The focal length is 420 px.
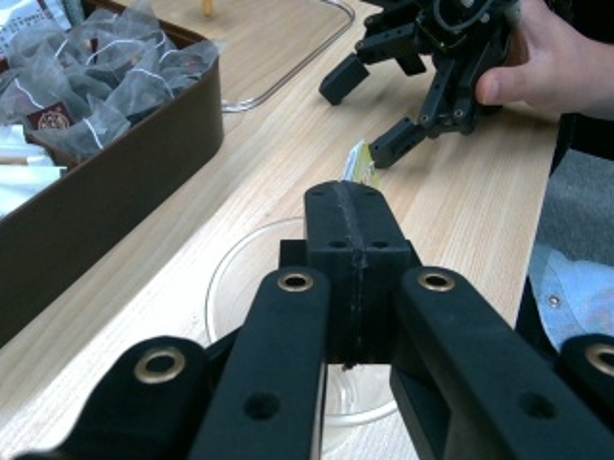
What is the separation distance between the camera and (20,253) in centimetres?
18.8

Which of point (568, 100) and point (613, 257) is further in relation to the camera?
point (613, 257)

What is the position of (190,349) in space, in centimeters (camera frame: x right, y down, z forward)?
(-1.8, 1.8, 6.4)

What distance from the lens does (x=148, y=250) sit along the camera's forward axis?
24.5cm

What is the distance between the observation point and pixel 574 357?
0.198 feet

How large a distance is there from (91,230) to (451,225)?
0.219 metres

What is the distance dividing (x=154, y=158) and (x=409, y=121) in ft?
0.536

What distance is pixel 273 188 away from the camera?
0.286m

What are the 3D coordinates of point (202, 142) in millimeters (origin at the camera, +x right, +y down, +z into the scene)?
(-69, -58, 277)

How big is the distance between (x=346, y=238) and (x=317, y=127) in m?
0.252

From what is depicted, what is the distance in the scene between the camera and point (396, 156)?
294 millimetres

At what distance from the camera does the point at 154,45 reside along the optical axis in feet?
0.879

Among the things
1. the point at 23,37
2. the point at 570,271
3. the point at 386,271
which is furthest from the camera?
the point at 570,271

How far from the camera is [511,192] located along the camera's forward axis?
30.4 cm

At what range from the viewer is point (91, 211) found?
0.704 ft

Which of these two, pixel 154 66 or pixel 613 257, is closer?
pixel 154 66

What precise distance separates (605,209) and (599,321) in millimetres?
1130

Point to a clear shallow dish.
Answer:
[250,288]
